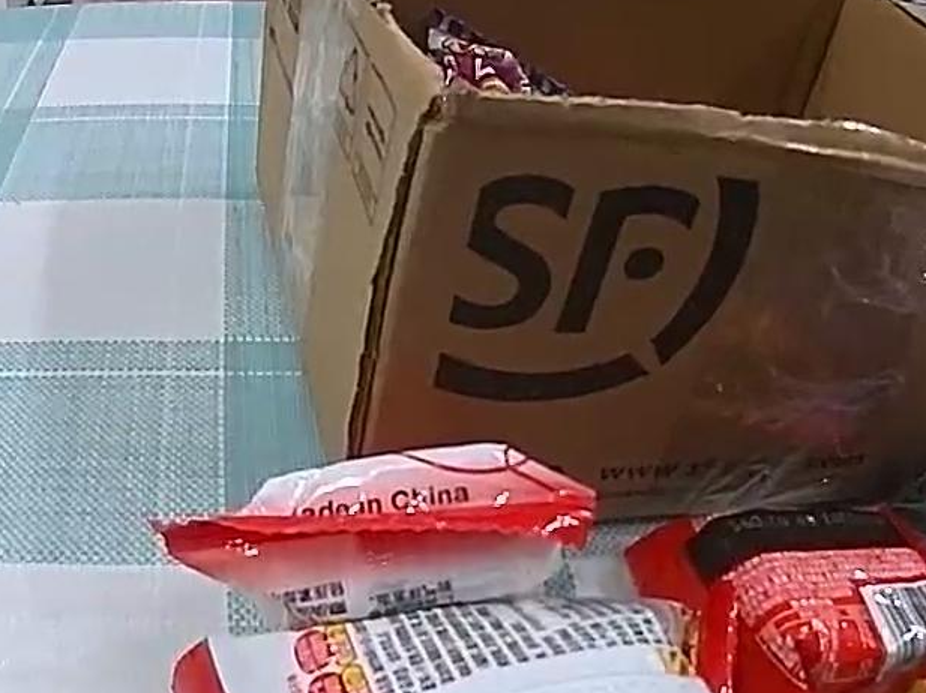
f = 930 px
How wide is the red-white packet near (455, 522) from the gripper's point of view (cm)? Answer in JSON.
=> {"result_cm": 2.8}
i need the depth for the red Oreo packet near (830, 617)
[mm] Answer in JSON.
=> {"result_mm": 189}
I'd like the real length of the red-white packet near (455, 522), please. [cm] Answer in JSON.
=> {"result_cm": 7.5}
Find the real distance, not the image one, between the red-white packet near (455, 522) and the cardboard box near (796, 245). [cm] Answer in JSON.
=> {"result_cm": 9.7}
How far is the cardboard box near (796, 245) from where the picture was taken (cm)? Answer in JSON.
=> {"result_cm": 17.7}
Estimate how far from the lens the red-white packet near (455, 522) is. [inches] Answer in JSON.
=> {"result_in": 6.2}
